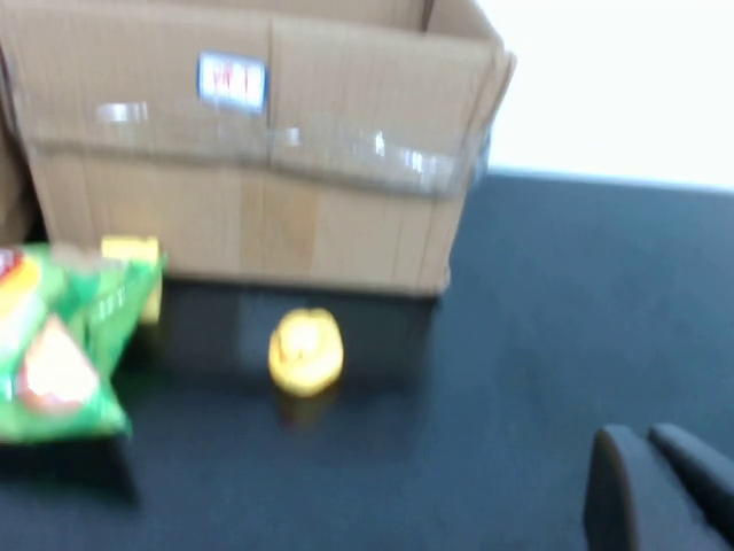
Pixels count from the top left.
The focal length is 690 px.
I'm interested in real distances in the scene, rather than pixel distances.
Q1. Distance from the point at (580, 201) to the point at (539, 498)? No need to be exact.
A1. 34 cm

Q2. Is the point at (674, 421) at a shallower depth than the point at (104, 452)?
A2. no

Q3. From the camera's viewpoint, is the point at (580, 201) closer in than the point at (21, 276)?
A3. no

Q4. What's nearer the camera in this picture, the point at (256, 276) or the point at (164, 392)?
A4. the point at (164, 392)

Q5. How far is the point at (539, 498) from where the picture was taken? No need to be exact.
A5. 40 cm

Q6. how far is the point at (256, 276) from the point at (164, 392) in real life
No need to be exact.
A6. 12 cm

Q7. distance the point at (21, 276) and the point at (104, 452)
No need to be exact.
A7. 11 cm

